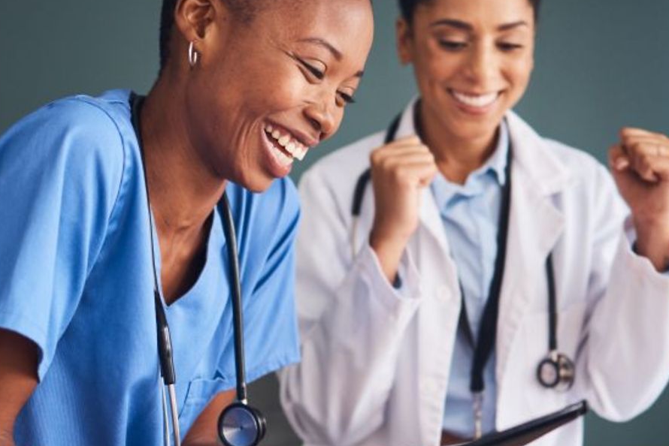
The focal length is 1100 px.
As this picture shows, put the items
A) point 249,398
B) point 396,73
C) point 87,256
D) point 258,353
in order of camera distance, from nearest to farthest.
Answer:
1. point 87,256
2. point 258,353
3. point 249,398
4. point 396,73

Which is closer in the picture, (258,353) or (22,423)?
(22,423)

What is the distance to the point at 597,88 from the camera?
310 centimetres

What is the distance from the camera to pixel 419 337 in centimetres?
197

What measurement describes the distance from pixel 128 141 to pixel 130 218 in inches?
3.0

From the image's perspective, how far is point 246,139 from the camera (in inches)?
44.1

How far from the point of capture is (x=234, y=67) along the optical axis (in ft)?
3.65

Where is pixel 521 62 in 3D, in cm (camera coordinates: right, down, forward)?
(35, -30, 208)

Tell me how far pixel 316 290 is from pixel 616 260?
0.54 meters

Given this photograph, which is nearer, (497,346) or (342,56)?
(342,56)

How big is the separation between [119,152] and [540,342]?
1194mm

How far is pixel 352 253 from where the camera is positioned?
2099mm

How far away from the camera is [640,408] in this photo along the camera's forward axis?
2.08 meters

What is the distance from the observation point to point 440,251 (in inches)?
79.7

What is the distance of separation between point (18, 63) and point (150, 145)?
63.7 inches

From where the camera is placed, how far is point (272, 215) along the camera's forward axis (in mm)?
1340

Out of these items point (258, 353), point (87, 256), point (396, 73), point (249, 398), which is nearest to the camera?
point (87, 256)

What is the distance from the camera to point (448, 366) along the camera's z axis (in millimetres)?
1955

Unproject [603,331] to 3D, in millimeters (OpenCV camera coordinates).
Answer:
(488, 198, 2023)

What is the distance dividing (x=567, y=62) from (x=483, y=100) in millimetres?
1082

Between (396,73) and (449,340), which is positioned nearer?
(449,340)

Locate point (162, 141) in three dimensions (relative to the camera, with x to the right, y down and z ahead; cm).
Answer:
(-18, -9, 116)

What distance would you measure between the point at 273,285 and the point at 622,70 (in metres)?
2.03
